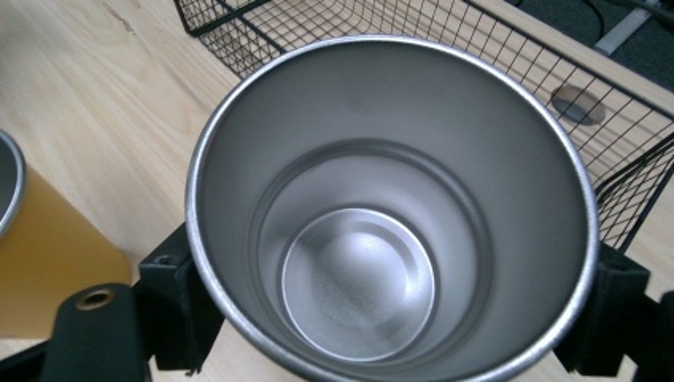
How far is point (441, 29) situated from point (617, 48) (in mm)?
1386

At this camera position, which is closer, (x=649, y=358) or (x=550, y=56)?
(x=649, y=358)

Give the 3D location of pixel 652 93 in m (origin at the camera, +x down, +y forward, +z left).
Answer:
(-0.093, 0.322, -0.297)

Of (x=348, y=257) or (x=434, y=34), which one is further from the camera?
(x=434, y=34)

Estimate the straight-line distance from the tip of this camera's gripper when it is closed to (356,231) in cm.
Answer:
1.3

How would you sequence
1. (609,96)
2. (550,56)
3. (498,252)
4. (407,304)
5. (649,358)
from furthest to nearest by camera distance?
(550,56), (609,96), (407,304), (498,252), (649,358)

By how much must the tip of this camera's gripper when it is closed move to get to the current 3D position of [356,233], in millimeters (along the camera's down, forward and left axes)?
(6, 12, 1)

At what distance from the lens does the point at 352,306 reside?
0.371 ft

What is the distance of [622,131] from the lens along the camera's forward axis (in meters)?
0.298

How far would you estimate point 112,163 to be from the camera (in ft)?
0.862

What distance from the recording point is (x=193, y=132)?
27.9 cm

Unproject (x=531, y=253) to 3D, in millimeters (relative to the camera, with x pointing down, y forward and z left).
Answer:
(14, 79, -45)

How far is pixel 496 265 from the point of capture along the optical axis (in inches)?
3.48

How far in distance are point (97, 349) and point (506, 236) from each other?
87 mm

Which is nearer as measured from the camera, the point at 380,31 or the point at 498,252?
the point at 498,252

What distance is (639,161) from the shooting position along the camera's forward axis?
241 millimetres

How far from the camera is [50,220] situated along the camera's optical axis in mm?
145

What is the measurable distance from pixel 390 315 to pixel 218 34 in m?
0.327

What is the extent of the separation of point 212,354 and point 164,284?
0.162 meters

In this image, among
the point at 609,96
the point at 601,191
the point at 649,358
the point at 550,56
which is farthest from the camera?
the point at 550,56

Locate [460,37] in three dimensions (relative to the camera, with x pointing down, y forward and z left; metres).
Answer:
(-0.152, 0.336, -0.122)

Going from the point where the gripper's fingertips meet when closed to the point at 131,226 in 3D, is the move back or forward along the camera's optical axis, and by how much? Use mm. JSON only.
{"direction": "forward", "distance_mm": 126}

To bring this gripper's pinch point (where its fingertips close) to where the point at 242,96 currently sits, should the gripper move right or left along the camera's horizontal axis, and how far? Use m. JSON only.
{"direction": "left", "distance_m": 0.030}

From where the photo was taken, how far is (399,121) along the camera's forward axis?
0.315ft

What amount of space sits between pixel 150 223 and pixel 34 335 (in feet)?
0.288

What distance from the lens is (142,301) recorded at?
6.8cm

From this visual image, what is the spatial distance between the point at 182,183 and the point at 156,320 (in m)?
0.205
